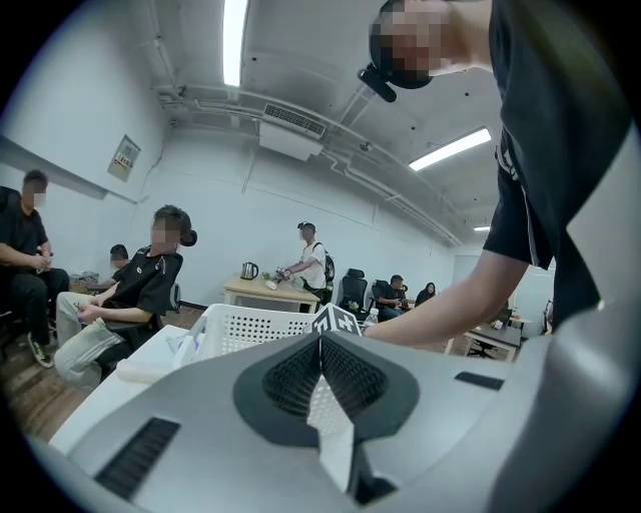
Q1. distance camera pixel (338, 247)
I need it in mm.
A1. The camera is 2961 mm from pixel (338, 247).

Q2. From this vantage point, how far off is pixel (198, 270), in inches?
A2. Estimated at 82.6 in.

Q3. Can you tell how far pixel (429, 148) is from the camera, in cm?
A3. Roughly 205.8 cm.

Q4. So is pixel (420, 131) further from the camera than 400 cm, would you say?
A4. No

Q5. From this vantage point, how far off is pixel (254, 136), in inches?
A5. 85.2 in or so.

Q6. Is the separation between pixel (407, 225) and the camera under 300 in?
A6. Yes

